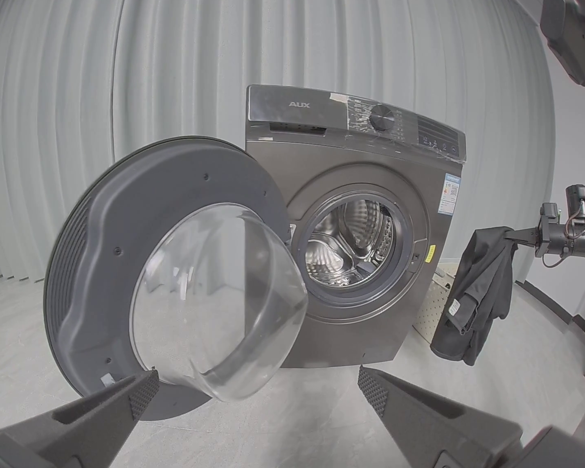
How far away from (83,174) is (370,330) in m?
1.451

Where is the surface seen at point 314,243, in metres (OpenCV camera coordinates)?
(0.088, 0.036, 0.855)

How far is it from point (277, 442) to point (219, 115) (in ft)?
4.012

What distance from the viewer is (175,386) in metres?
0.226

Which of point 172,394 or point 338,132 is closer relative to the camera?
point 172,394

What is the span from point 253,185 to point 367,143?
12.22 inches

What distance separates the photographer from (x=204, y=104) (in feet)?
2.679

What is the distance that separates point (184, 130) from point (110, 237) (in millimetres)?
897

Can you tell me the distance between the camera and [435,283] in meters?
0.883

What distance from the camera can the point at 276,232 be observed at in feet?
1.362

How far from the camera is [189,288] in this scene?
7.62 inches

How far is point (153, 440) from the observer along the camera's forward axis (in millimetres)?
327

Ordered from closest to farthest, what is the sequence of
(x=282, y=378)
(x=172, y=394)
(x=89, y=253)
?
(x=89, y=253) → (x=172, y=394) → (x=282, y=378)

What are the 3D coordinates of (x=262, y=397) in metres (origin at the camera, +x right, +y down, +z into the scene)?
(-0.082, 0.526, 0.557)

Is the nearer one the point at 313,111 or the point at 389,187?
the point at 313,111

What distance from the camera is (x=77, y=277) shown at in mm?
129

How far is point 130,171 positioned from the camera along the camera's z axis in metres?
0.162

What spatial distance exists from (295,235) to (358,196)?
18.2 centimetres

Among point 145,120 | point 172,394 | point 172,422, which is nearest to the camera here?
point 172,394

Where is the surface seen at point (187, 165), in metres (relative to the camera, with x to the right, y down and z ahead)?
(-0.110, -0.078, 0.208)

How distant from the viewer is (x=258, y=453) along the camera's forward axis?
378mm

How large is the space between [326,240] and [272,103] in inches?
22.39

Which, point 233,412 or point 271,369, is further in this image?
point 233,412
